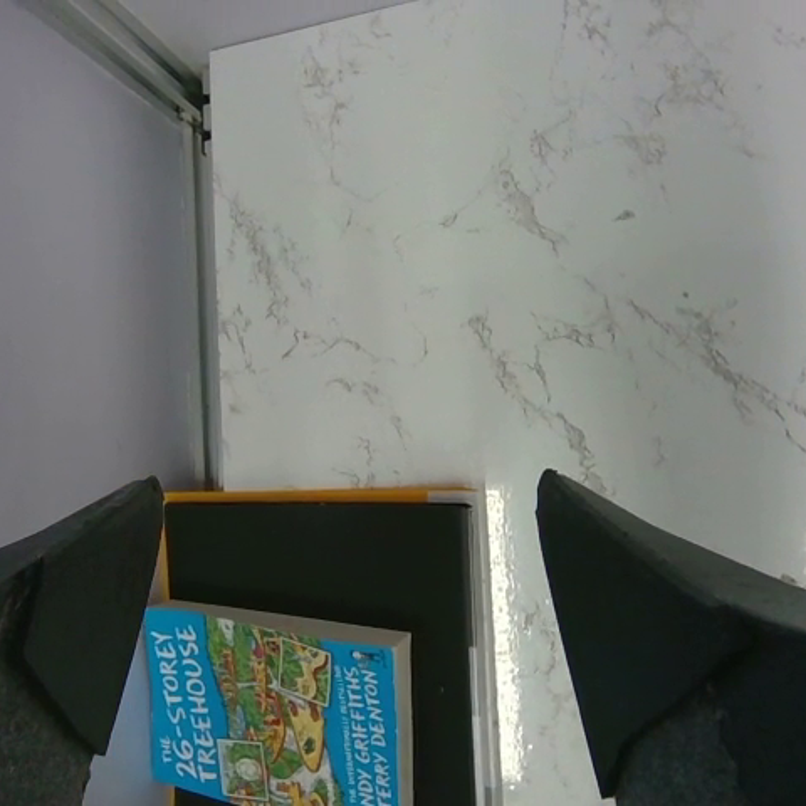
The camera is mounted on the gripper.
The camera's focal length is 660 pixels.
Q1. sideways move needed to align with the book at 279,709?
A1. From here, 4.7 centimetres left.

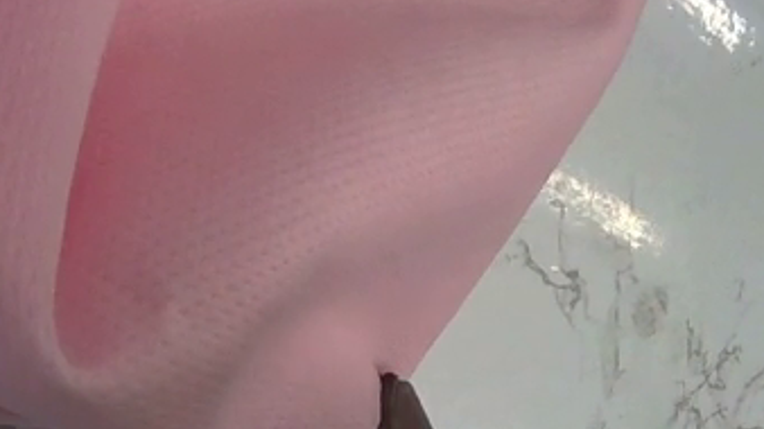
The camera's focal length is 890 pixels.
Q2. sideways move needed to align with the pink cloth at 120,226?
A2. From here, 2.8 centimetres left.

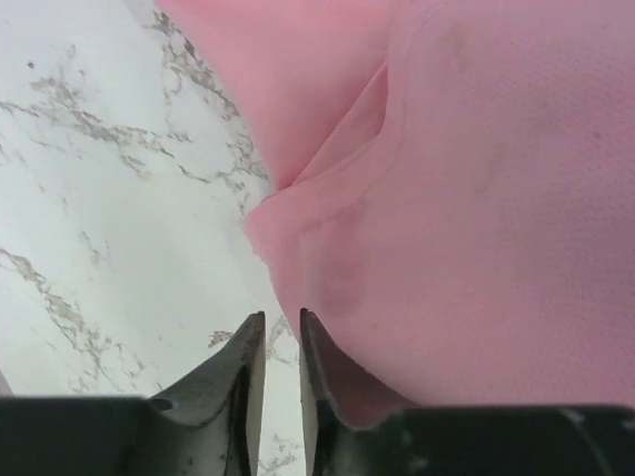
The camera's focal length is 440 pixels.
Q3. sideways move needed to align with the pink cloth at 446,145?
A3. From here, 6.1 centimetres right.

